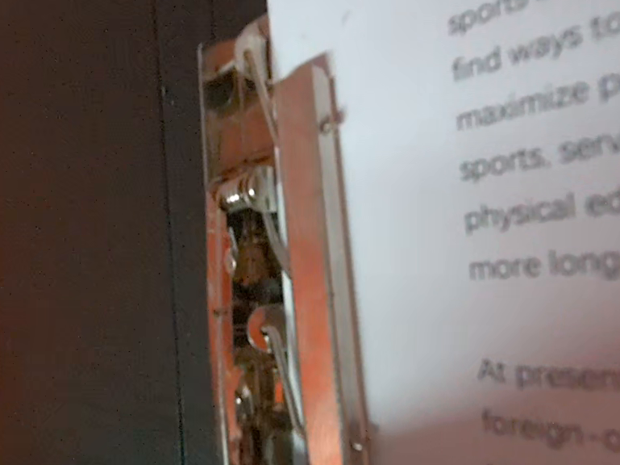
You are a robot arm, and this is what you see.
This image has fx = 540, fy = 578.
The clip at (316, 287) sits 9.3 cm from the camera.
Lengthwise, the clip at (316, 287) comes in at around 7.6 cm.
